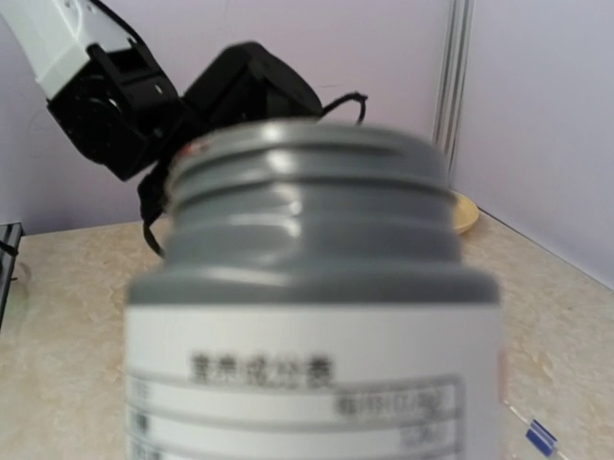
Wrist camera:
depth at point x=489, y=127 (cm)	80
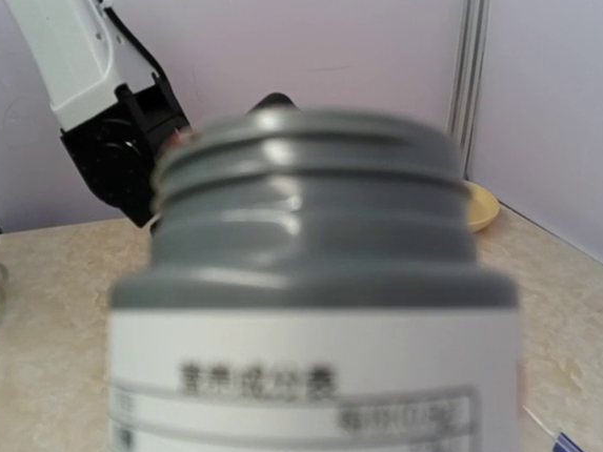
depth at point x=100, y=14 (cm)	31
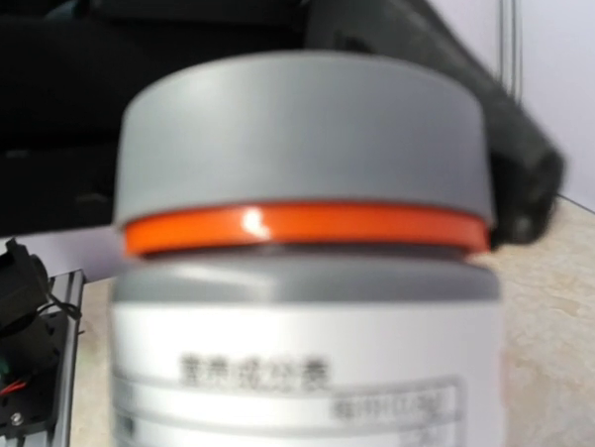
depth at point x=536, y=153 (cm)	7
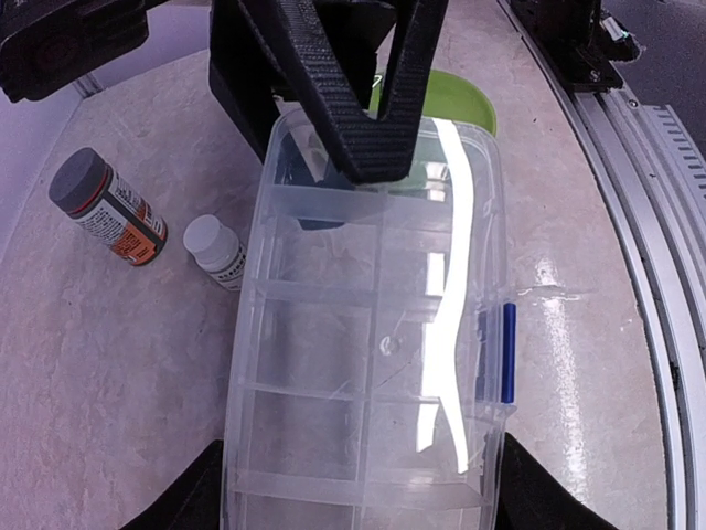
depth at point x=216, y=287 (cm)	29
